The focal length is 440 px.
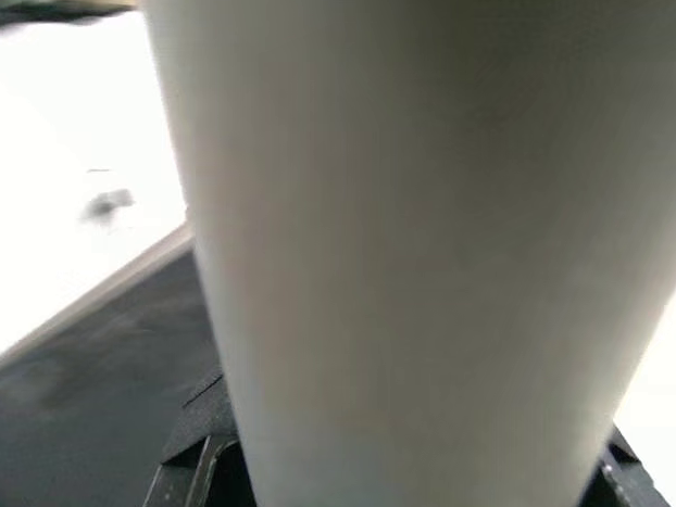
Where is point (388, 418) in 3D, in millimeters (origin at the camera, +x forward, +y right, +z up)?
(57, 6, -21)

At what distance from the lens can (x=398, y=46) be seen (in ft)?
0.123

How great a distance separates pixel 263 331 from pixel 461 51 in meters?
0.038

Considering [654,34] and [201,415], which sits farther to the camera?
[201,415]

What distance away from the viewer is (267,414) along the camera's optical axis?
6.1 cm

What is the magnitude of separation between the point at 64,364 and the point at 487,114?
0.969 feet

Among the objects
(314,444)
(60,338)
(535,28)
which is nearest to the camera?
(535,28)

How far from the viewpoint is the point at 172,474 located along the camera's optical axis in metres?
0.063

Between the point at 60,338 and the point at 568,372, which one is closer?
the point at 568,372

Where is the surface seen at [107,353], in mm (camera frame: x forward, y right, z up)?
(269, -141, -61)

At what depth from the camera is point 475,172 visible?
1.61 inches

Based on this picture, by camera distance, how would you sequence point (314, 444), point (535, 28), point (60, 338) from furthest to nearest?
point (60, 338), point (314, 444), point (535, 28)

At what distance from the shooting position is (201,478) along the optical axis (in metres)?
0.062

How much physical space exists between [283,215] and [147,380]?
0.242 meters

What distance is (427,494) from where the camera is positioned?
2.48 inches

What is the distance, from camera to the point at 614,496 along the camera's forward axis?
61 millimetres

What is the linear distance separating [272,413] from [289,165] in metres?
0.035

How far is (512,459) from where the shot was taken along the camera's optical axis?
0.059 meters

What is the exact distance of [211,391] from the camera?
0.245 feet

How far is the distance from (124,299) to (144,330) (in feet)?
0.135

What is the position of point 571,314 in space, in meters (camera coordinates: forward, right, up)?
(0.048, 0.025, -0.007)

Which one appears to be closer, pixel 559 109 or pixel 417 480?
pixel 559 109

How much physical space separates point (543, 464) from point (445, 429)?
1.6 centimetres
